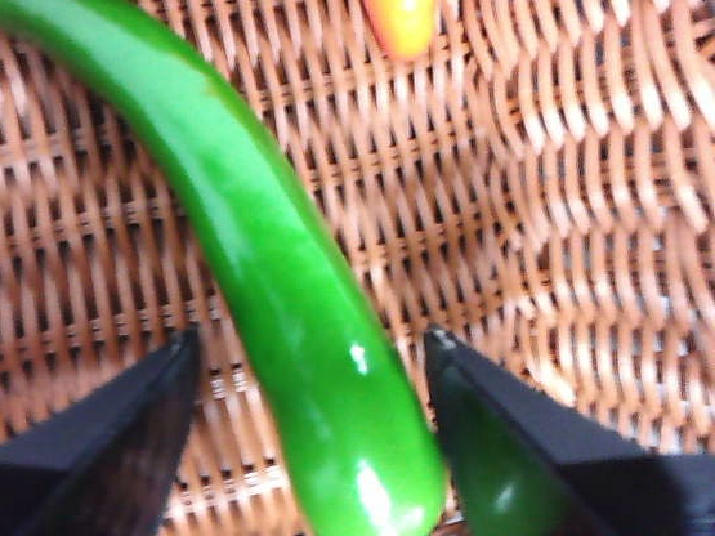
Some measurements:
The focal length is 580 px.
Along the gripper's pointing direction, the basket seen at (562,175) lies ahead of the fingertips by 1.6 centimetres.
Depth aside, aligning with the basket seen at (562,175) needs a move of 5.8 centimetres right and 3.5 centimetres up.
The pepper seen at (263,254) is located 3.3 centimetres from the end effector's fingertips.
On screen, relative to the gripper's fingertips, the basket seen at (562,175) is higher.
